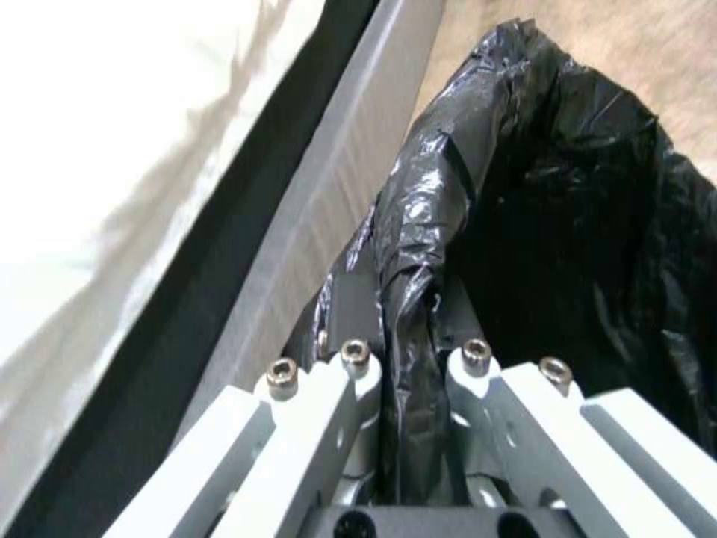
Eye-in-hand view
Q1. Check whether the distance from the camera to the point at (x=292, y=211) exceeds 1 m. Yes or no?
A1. No.

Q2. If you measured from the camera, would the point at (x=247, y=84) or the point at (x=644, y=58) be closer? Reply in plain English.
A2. Comparing the point at (x=247, y=84) with the point at (x=644, y=58), the nearer to the camera is the point at (x=247, y=84).

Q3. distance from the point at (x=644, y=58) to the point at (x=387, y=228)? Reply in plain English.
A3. Taking depth into account, the point at (x=644, y=58) and the point at (x=387, y=228) are 0.800 m apart.

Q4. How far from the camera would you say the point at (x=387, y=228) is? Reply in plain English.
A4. The estimated depth of the point at (x=387, y=228) from the camera is 0.115 m.

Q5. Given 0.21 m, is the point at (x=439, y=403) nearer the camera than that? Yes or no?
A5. Yes.

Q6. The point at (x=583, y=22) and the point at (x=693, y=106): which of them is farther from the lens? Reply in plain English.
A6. Of the point at (x=583, y=22) and the point at (x=693, y=106), the more distant from the viewpoint is the point at (x=583, y=22).

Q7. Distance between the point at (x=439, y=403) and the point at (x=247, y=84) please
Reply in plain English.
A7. The real-world distance between the point at (x=439, y=403) and the point at (x=247, y=84) is approximately 0.342 m.

